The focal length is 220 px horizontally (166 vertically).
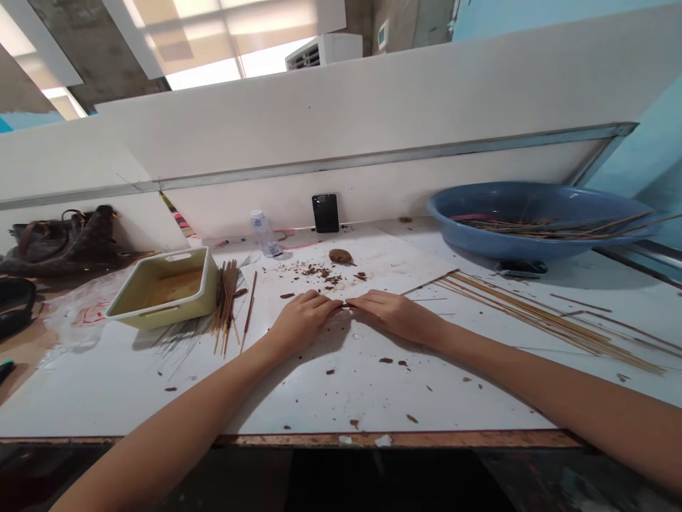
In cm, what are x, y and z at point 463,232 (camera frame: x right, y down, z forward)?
(28.9, -7.5, 59.5)

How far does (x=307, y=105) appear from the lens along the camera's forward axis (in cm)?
50.8

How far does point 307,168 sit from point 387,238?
35.6 centimetres

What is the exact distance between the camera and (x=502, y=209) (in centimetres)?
73.2

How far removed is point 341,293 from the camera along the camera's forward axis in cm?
49.6

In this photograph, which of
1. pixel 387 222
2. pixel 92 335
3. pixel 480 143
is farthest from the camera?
pixel 387 222

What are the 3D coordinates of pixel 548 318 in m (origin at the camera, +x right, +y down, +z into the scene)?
(0.357, 0.146, 0.458)

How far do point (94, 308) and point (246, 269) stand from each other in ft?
1.379

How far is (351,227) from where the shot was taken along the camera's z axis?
0.793 metres

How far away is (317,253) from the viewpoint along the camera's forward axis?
0.645 m

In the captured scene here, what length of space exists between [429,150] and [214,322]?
75.1 cm

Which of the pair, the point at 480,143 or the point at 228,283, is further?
the point at 480,143

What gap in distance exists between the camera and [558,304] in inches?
19.23

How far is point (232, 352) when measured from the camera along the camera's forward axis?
1.230 ft

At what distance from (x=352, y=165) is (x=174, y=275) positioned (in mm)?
633

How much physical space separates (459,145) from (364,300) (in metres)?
0.580

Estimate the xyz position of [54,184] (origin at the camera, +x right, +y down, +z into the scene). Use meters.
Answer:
(-0.847, -0.283, 0.515)

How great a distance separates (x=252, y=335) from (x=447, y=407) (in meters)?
0.326

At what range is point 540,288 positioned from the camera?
526mm

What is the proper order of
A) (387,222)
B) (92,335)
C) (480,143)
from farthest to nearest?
(387,222) → (480,143) → (92,335)

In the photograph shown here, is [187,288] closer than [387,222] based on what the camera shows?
Yes

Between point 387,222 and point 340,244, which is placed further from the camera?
point 387,222

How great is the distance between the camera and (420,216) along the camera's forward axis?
0.829m
